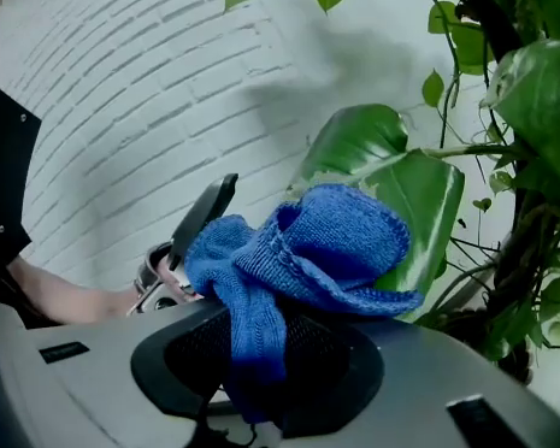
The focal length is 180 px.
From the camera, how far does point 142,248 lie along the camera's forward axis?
1.373 feet

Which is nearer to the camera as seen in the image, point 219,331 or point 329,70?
point 219,331

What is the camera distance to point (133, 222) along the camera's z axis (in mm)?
390

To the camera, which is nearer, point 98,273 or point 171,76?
point 171,76

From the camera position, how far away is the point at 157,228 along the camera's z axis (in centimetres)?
40.7

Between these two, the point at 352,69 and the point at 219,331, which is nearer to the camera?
the point at 219,331

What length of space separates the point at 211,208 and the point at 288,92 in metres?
0.367

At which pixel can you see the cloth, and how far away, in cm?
[322, 245], 8.8 cm

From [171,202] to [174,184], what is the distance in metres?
0.045

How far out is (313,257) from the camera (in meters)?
0.093

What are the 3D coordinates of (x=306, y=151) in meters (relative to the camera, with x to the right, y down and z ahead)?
(0.064, -0.168, 0.402)

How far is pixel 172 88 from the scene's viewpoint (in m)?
0.301

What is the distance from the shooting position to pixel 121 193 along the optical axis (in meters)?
0.360

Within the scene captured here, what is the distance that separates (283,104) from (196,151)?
22.4 cm

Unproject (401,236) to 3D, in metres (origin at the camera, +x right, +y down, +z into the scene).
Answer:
(0.059, 0.007, 0.082)

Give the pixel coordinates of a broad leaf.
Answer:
[407, 195]

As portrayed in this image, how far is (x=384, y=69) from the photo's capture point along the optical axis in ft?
1.157

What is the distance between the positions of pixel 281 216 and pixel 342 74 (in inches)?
18.31

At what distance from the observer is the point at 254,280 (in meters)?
0.087
